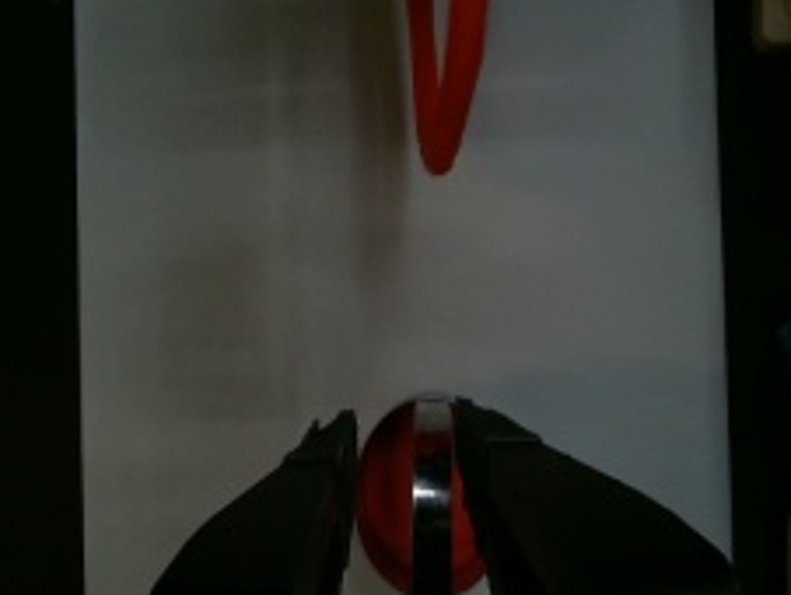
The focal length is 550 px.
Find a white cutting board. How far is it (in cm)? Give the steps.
Position in the image: (267, 246)
Endpoints: (81, 320), (721, 308)
Apparent size = sqrt((721 - 81)^2 + (320 - 308)^2) = 640 px
Actual size: about 25.9 cm
Depth = focal length * actual size / apparent size = 550 * 25.9 / 640 = 22.3 cm
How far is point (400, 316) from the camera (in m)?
0.218
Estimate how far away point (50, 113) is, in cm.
23.5
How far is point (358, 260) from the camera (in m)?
0.220
